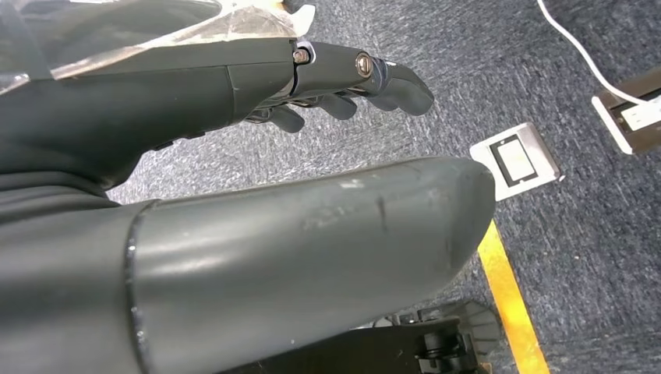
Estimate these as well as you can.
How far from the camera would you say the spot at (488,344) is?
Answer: Roughly 21.9 inches
